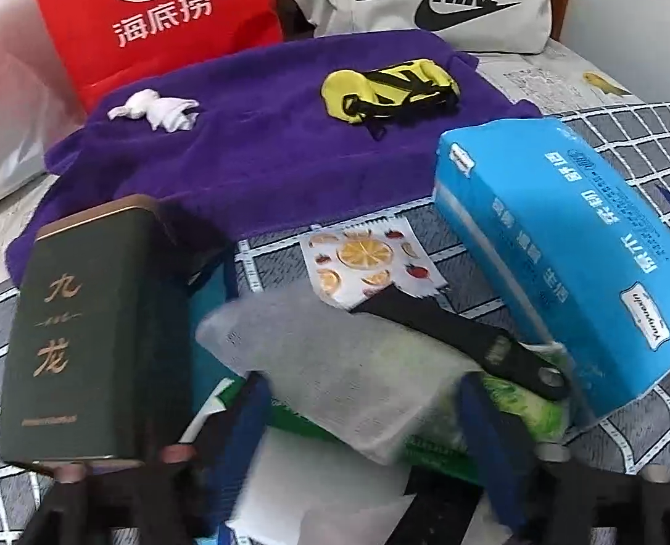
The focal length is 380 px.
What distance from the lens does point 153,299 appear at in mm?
147

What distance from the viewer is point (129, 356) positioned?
11.9cm

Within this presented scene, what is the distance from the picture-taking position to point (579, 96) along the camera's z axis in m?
0.311

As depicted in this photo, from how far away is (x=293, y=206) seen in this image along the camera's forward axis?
0.674ft

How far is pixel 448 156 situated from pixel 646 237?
0.108 meters

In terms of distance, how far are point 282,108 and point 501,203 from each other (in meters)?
0.199

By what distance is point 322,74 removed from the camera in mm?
318

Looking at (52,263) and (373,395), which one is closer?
(373,395)

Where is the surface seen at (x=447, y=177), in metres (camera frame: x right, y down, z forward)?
(0.060, -0.051, 0.193)

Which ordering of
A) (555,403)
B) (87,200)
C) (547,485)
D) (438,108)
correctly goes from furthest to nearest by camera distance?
1. (438,108)
2. (87,200)
3. (555,403)
4. (547,485)

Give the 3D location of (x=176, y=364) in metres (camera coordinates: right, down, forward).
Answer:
(-0.071, 0.040, 0.155)

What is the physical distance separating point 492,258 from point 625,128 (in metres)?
0.247

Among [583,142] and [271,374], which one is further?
[583,142]

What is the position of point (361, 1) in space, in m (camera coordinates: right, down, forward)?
(0.021, -0.271, 0.309)

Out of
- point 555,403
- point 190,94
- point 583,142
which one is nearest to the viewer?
point 555,403

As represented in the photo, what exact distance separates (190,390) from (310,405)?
0.251 ft

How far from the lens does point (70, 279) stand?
134mm

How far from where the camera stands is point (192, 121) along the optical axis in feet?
0.903

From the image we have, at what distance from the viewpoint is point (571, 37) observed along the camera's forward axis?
495 millimetres

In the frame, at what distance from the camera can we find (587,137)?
0.253m

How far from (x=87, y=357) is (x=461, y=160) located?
18.4 cm

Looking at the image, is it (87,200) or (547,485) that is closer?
(547,485)

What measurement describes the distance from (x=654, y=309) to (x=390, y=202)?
0.154 meters
